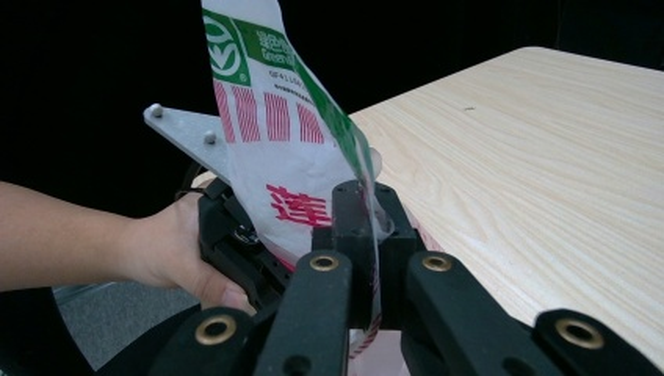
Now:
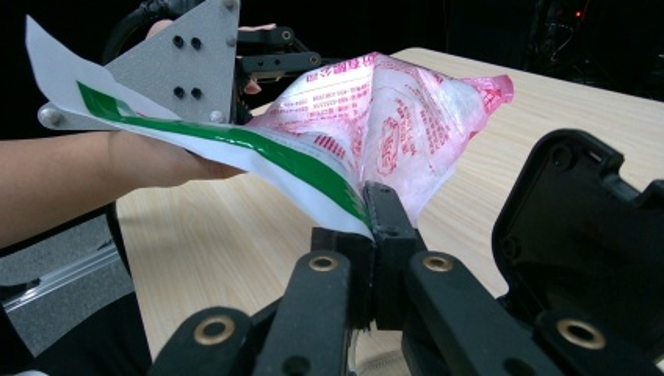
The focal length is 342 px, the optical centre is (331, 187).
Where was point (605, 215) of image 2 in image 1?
out of view
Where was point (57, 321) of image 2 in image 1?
[145, 300]
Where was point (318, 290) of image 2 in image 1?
on the gripper
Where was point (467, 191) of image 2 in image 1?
[629, 260]
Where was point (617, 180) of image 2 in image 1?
out of view
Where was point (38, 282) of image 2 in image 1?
hidden
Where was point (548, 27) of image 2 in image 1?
out of view
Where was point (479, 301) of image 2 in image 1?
on the gripper
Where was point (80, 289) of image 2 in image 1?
hidden
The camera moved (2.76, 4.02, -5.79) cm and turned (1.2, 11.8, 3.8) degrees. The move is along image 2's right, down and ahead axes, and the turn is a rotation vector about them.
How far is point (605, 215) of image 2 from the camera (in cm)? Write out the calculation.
Match in image 1: out of view, so can't triangulate
Depth ≈ 11.0 cm
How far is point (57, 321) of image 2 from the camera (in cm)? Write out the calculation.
Match in image 1: (145, 300)
Lens distortion: small
Without the rotation = (145, 300) rotated by (-1.2, -11.8, -3.8) degrees = (49, 342)
Parallax in y = 342 - 321 = 21 px
Pixels from centre = 342 - 187 = 155 px
Depth = (focal length · move down - pixels from centre · move ahead) / parallax = (342 · 4.02 - 155 · (-5.79)) / 21 = (1374.84 - (-897.45)) / 21 = 2272.29 / 21 = 108.2 cm
